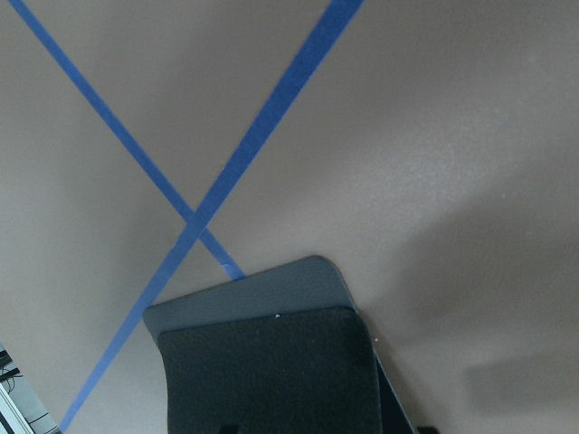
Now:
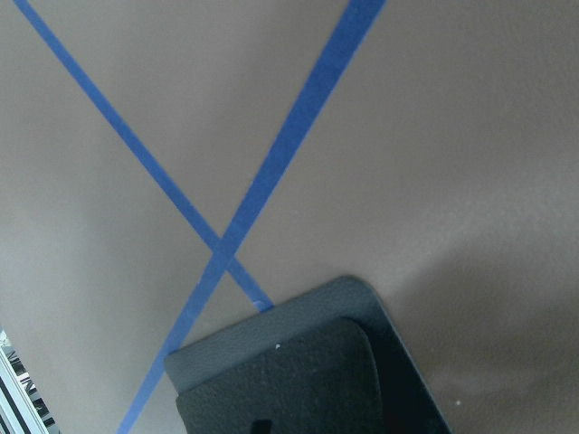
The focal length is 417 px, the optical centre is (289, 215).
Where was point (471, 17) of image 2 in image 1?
[395, 65]
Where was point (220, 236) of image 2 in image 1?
[194, 210]
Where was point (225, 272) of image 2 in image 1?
[197, 240]
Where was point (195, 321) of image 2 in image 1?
[169, 280]
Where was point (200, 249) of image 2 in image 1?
[175, 219]
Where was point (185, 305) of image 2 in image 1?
[160, 266]
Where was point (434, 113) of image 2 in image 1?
[367, 130]
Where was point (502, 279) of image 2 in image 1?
[409, 252]
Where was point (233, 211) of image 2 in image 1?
[206, 190]
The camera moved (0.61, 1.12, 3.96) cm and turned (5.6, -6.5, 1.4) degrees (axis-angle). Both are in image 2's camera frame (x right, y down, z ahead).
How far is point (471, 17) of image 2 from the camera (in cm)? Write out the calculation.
In image 1: (395, 65)
Lens distortion: small
Corrected for the turn = (395, 65) rotated by (-5.6, 6.5, -1.4) degrees = (440, 102)
Parallax in y = 102 − 17 = 85 px
Pixels from centre = 102 − 215 = -113 px
Depth = (focal length × move down − pixels from centre × move ahead) / parallax = (417 × 1.12 − (-113) × 3.96) / 85 = (467.04 − (-447.48)) / 85 = 914.52 / 85 = 10.8 cm
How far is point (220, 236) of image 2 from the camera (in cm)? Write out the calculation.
In image 1: (194, 210)
Lens distortion: small
Corrected for the turn = (194, 210) rotated by (-5.6, 6.5, -1.4) degrees = (243, 252)
Parallax in x = 243 − 220 = 23 px
Pixels from centre = 243 − 289 = -46 px
Depth = (focal length × move right − pixels from centre × move ahead) / parallax = (417 × 0.61 − (-46) × 3.96) / 23 = (254.37 − (-182.16)) / 23 = 436.53 / 23 = 19.0 cm
